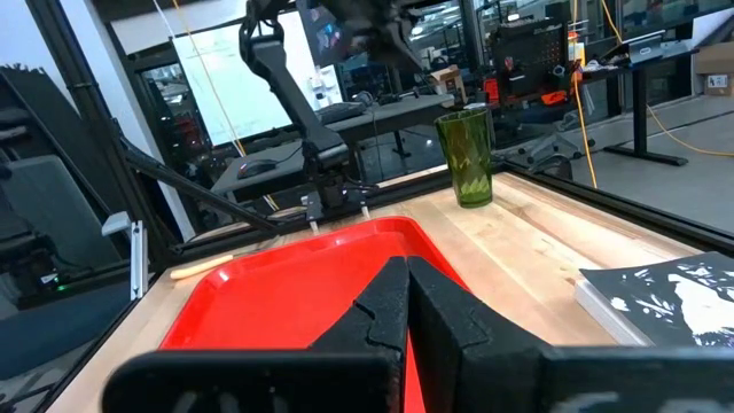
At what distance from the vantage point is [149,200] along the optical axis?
2.353ft

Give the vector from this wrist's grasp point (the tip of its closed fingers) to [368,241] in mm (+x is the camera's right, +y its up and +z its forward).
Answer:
(-19, -37, 509)

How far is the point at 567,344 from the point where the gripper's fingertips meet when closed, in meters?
0.281

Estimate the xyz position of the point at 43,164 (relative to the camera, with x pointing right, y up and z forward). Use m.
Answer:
(-1.258, 0.165, 1.399)

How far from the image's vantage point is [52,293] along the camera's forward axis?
2.334 ft

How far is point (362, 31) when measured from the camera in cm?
49.1

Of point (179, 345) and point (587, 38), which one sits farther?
point (587, 38)

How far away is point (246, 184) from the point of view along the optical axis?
106.0 centimetres

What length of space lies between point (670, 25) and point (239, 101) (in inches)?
166.10

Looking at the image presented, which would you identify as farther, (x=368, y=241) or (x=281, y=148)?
(x=281, y=148)

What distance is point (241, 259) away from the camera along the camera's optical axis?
0.622 meters

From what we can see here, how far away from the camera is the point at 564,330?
33.5 cm

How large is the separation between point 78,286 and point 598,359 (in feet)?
3.009

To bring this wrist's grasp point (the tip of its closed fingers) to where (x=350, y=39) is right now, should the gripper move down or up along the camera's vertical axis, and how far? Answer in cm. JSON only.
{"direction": "up", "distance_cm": 23.9}

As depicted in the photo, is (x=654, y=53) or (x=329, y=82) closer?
(x=654, y=53)

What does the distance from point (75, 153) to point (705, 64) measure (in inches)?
225.33

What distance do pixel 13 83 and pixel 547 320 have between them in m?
3.257

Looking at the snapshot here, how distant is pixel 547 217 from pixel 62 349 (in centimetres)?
147.5

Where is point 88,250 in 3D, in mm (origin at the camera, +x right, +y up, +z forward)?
(-1068, -160, 1379)

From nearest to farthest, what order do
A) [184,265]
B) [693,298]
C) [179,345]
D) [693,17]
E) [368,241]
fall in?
[693,298] < [179,345] < [368,241] < [184,265] < [693,17]

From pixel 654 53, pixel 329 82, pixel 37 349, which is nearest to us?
pixel 37 349

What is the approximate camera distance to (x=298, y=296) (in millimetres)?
507

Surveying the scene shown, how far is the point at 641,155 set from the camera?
2.982m

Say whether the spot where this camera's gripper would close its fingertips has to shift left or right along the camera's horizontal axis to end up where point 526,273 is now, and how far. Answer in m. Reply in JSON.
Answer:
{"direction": "right", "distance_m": 0.168}

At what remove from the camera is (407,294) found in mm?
80

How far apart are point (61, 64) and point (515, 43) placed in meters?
2.217

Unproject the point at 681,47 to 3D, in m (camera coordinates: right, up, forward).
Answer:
(2.053, 1.070, 2.460)
